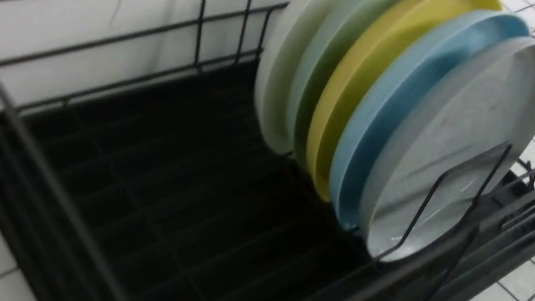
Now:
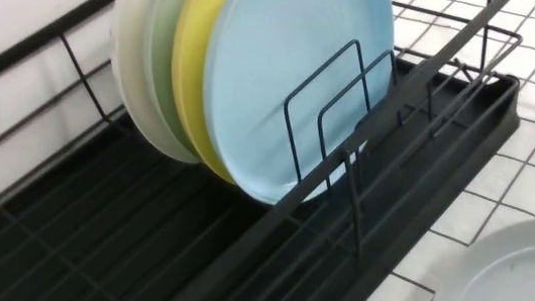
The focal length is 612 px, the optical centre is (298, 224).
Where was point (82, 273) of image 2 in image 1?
[137, 214]
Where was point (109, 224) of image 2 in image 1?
[172, 175]
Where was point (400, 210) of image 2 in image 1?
[445, 280]
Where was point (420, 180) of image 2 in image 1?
[469, 260]
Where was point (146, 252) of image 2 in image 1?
[204, 219]
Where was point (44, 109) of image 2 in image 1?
[148, 35]
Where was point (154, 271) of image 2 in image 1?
[208, 241]
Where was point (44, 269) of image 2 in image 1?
[98, 193]
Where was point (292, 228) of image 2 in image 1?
[344, 254]
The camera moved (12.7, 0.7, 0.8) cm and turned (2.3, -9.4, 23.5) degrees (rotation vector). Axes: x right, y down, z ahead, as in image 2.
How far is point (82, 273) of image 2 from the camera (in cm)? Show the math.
In image 1: (137, 214)
Lens distortion: small
Corrected for the turn = (137, 214) rotated by (-2.3, 9.4, -23.5) degrees = (252, 281)
Parallax in x = 252 - 82 = 170 px
Pixels from centre = 252 - 298 = -46 px
Depth = (focal length * move right - pixels from centre * move ahead) / parallax = (612 * 12.7 - (-46) * 0.8) / 170 = (7772.4 - (-36.8)) / 170 = 7809.2 / 170 = 45.9 cm
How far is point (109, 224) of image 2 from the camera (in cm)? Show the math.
In image 1: (172, 175)
Lens distortion: small
Corrected for the turn = (172, 175) rotated by (-2.3, 9.4, -23.5) degrees = (268, 233)
Parallax in x = 268 - 109 = 159 px
Pixels from centre = 268 - 298 = -30 px
Depth = (focal length * move right - pixels from centre * move ahead) / parallax = (612 * 12.7 - (-30) * 0.8) / 159 = (7772.4 - (-24)) / 159 = 7796.4 / 159 = 49.0 cm
